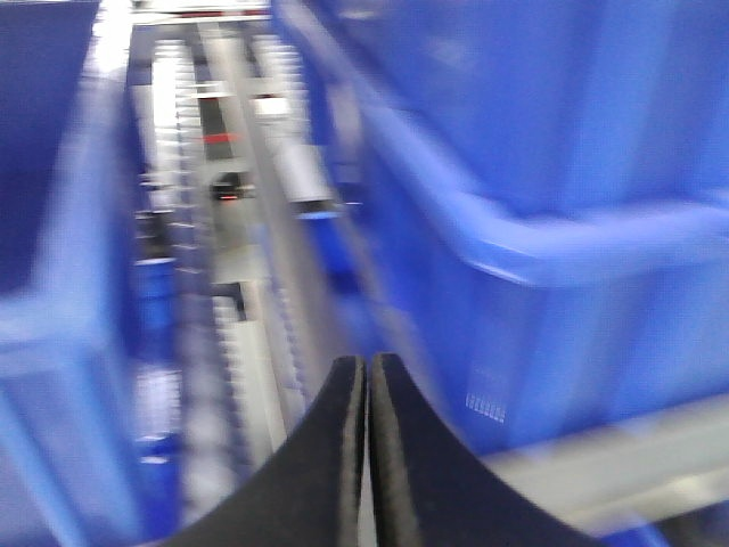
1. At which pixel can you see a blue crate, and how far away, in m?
[537, 217], 0.288 m
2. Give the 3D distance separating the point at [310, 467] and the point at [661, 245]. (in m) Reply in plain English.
Straight-line distance, the point at [310, 467] to the point at [661, 245]: 0.256 m.
